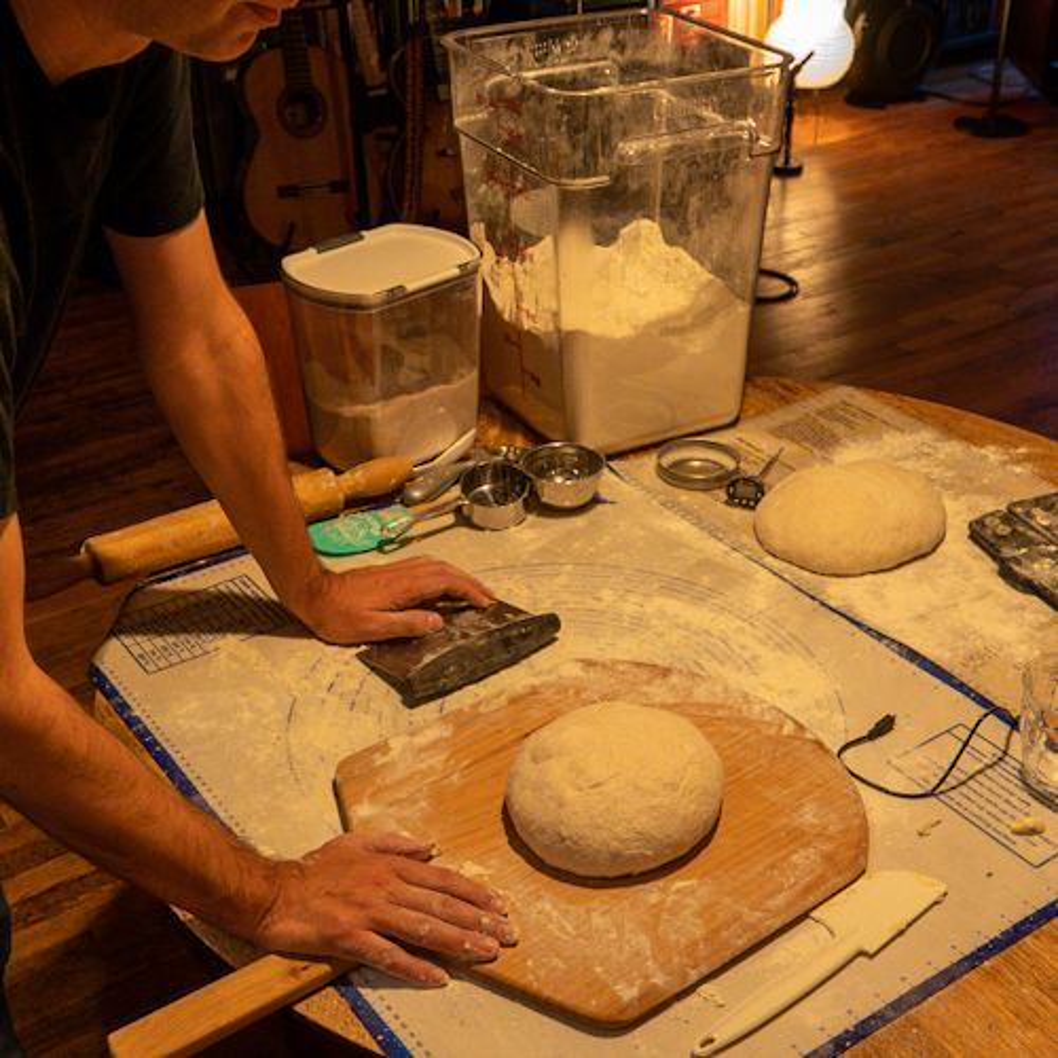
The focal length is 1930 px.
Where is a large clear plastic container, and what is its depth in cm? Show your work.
Pixel: (618, 216)
Opposite edges: (610, 13), (618, 449)
Size in the image = √((618 − 610)² + (449 − 13)²) = 436 px
Physical size ≈ 39.6 cm
Distance = focal length × physical size / size in the image = 1930 × 39.6 / 436 = 175.3 cm
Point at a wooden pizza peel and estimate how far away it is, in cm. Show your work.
Pixel: (580, 917)
Opposite edges: (111, 1037), (860, 803)
Size in the image = √((860 − 111)² + (1037 − 803)²) = 785 px
Physical size ≈ 53.9 cm
Distance = focal length × physical size / size in the image = 1930 × 53.9 / 785 = 132.5 cm
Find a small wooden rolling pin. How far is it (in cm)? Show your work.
Pixel: (216, 527)
Opposite edges: (47, 578), (411, 464)
Size in the image = √((411 − 47)² + (578 − 464)²) = 381 px
Physical size ≈ 32.6 cm
Distance = focal length × physical size / size in the image = 1930 × 32.6 / 381 = 165.1 cm
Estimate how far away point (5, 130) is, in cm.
126.7
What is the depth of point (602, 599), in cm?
158.3
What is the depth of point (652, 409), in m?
1.803
